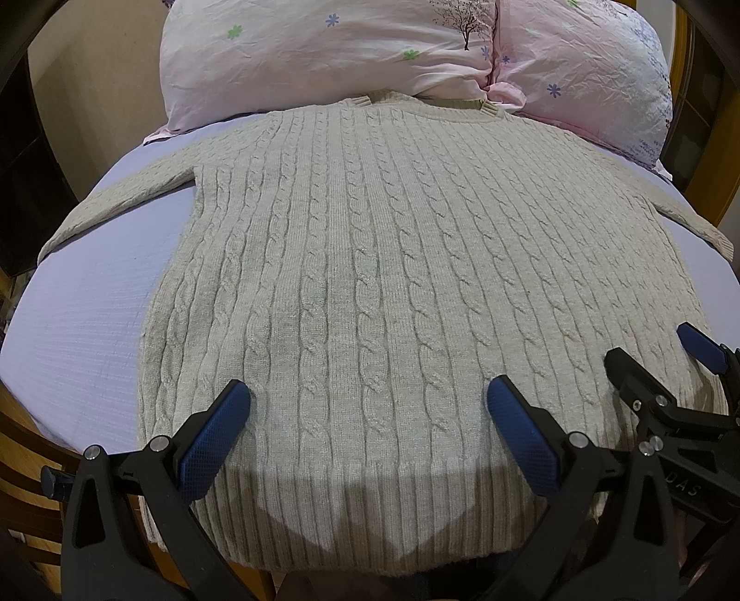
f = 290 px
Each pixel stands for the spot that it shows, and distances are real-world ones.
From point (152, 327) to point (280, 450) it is 8.8cm.
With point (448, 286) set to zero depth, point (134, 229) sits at 4.8cm.
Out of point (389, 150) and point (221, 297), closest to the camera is point (221, 297).
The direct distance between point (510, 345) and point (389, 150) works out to 18.8cm.
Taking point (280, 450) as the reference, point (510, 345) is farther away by 2.3cm.
